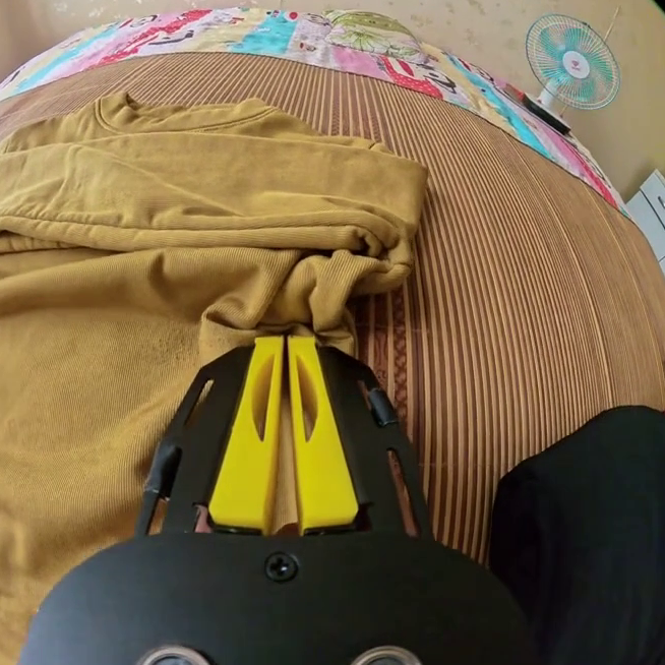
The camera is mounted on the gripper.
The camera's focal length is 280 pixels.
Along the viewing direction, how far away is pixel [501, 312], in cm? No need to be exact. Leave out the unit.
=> 22
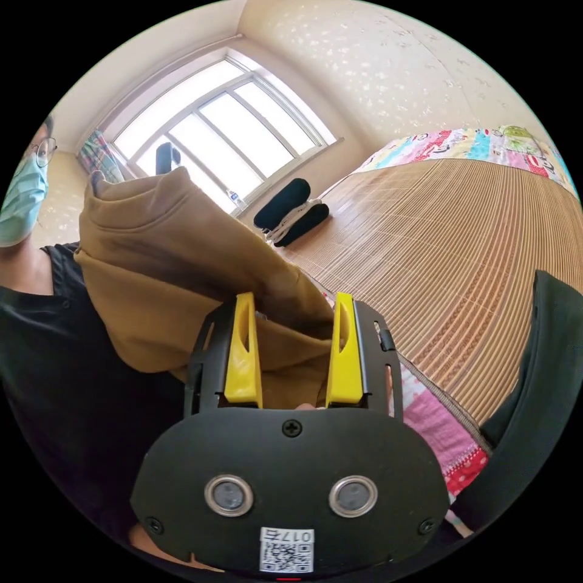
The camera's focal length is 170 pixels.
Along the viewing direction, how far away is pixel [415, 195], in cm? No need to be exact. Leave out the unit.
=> 42
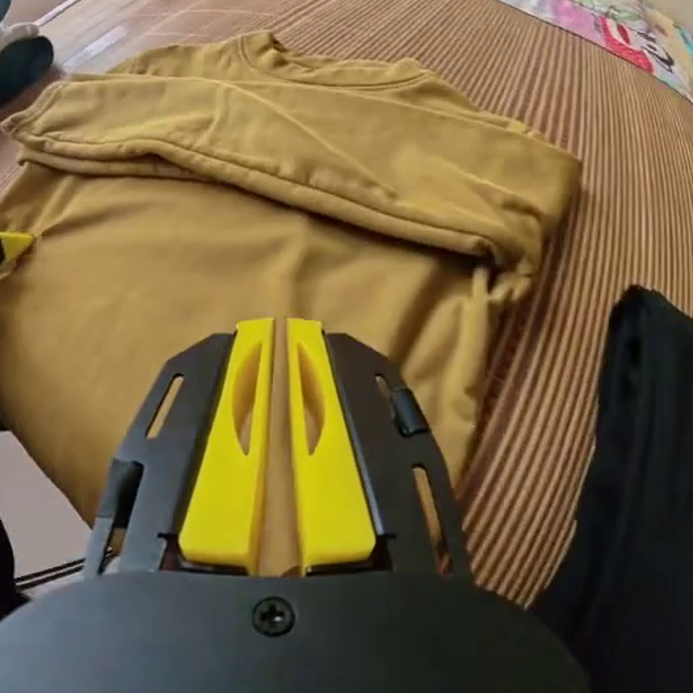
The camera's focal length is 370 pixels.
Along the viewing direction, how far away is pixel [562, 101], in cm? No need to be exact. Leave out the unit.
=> 36
